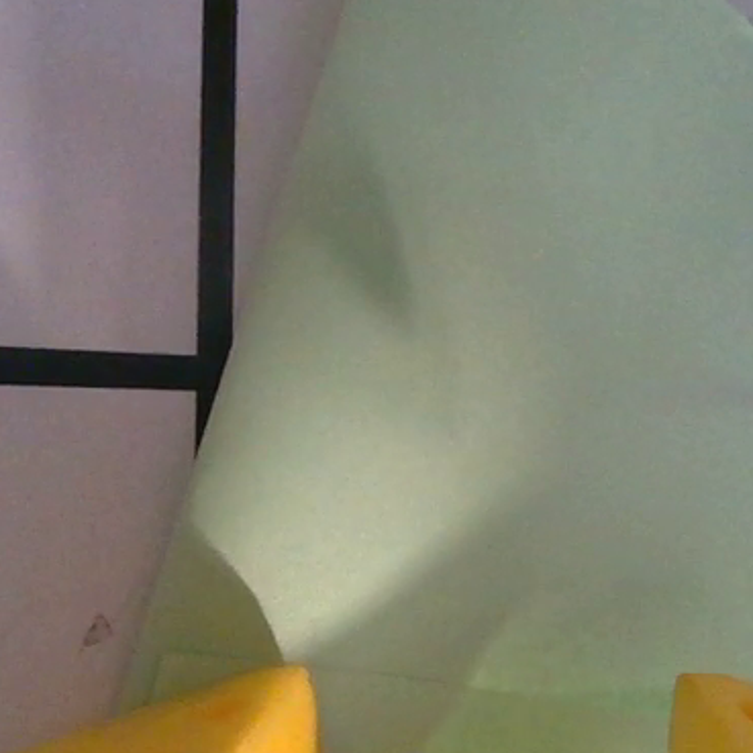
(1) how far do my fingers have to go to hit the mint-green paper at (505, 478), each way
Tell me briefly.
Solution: Looks like 0.2 cm right, 1.7 cm up and 2.5 cm forward.
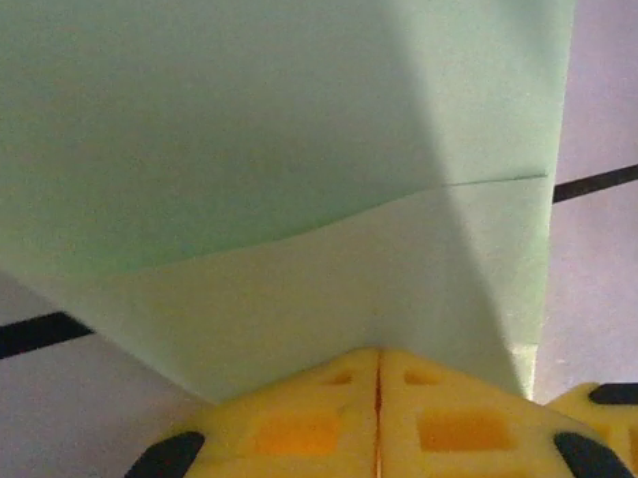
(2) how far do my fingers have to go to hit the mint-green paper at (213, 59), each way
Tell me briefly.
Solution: Looks like 2.2 cm left, 5.5 cm up and 0.1 cm forward.
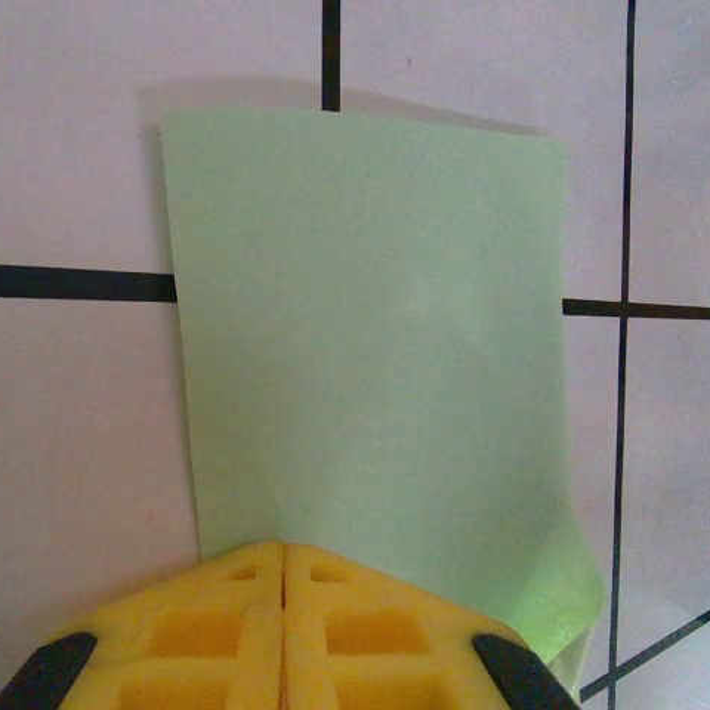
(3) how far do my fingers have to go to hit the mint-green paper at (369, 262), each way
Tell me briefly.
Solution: Looks like 1.5 cm right, 4.1 cm up and 3.2 cm forward.
